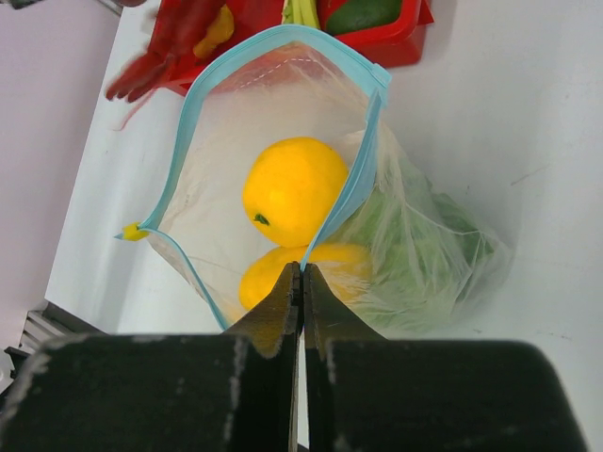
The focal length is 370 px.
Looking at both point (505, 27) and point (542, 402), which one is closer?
point (542, 402)

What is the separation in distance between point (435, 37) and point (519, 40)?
85mm

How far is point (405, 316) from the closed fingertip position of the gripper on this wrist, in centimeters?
21.5

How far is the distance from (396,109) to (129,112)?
1.869 ft

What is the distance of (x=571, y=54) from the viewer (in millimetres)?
323

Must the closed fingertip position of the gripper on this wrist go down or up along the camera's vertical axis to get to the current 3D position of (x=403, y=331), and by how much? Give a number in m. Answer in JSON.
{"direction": "down", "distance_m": 0.080}

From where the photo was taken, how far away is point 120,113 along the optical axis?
757mm

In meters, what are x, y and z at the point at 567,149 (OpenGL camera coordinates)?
(0.224, 0.068, -0.312)

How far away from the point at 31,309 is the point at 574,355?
96.0 centimetres

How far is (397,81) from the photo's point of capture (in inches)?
16.37

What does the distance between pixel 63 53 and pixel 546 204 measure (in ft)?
3.086

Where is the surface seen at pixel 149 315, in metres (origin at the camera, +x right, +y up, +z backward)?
(-0.248, -0.139, -0.581)

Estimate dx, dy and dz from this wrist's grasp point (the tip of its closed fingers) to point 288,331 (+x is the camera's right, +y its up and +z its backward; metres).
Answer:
(-0.003, -0.006, 0.067)

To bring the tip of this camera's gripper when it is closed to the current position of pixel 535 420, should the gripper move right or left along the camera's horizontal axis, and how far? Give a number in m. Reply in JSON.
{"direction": "right", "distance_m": 0.020}

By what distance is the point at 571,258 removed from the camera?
0.970ft

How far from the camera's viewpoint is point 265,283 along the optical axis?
0.278 metres

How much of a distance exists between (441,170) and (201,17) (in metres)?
0.377

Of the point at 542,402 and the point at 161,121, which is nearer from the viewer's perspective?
the point at 542,402

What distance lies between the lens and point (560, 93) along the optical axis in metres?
0.322

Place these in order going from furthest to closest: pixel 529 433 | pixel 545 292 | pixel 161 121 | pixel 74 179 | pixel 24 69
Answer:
pixel 74 179, pixel 24 69, pixel 161 121, pixel 545 292, pixel 529 433

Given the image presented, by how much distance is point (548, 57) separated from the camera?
1.093ft

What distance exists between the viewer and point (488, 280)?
12.83 inches

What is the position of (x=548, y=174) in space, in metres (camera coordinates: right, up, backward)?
(0.210, 0.047, -0.316)

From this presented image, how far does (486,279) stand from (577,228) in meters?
0.081

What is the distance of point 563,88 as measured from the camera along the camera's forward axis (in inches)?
12.66

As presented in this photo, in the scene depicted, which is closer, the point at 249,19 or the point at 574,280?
the point at 574,280

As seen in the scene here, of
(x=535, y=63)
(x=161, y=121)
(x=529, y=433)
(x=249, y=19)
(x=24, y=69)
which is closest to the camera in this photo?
(x=529, y=433)
